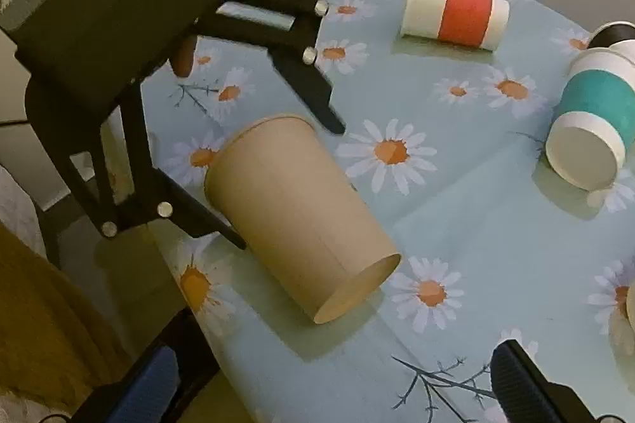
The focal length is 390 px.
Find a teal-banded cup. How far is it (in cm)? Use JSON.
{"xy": [605, 99], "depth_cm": 19.2}
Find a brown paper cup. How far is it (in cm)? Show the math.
Position in the image: (273, 180)
Opposite edges: (255, 254), (345, 177)
Apparent span = √((345 − 255)² + (254 − 177)²) = 118 px
Physical span ≈ 5.5 cm
Depth = focal length × physical span / apparent span = 390 × 5.5 / 118 = 18.2 cm
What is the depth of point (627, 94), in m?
0.191
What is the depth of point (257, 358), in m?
0.186
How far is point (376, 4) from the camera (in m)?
0.375
